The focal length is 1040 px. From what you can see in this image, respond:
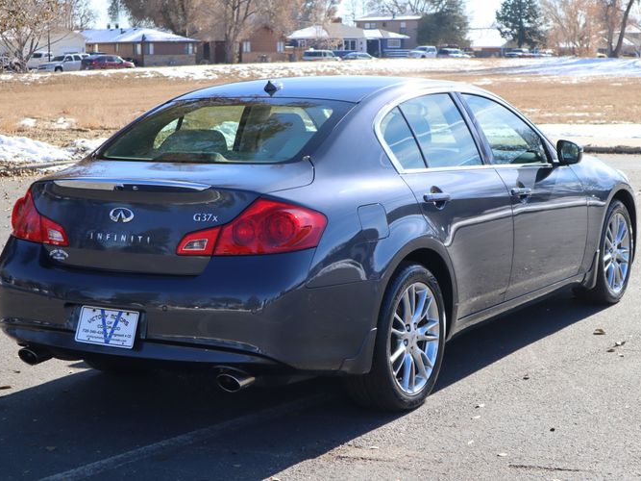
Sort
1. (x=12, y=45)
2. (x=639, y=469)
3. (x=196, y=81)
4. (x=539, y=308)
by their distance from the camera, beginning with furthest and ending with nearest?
1. (x=196, y=81)
2. (x=12, y=45)
3. (x=539, y=308)
4. (x=639, y=469)

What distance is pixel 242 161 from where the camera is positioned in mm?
4911

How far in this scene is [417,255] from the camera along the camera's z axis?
5.16 m

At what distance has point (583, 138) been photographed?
24470mm

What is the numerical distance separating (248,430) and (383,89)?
1920 millimetres

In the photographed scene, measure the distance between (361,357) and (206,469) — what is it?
872 mm

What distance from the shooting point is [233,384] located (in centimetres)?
443

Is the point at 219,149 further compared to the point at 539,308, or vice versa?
the point at 539,308

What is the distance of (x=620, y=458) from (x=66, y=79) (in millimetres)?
64227

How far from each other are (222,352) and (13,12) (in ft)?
48.7

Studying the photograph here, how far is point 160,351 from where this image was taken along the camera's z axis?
175 inches

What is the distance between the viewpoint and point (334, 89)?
550 cm

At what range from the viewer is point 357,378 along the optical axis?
489cm

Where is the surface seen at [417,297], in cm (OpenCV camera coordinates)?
(48, 28, 510)

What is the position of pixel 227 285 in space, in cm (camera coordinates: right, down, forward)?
(-39, 19, 435)

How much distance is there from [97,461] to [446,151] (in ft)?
8.09

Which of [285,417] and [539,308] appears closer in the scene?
[285,417]

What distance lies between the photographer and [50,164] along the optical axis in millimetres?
17135

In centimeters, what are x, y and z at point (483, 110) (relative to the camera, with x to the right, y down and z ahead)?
(96, -77, 614)

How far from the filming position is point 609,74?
7683cm

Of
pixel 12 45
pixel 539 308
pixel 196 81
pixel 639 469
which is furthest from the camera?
pixel 196 81

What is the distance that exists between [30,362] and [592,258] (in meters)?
3.78

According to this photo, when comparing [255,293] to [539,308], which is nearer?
[255,293]
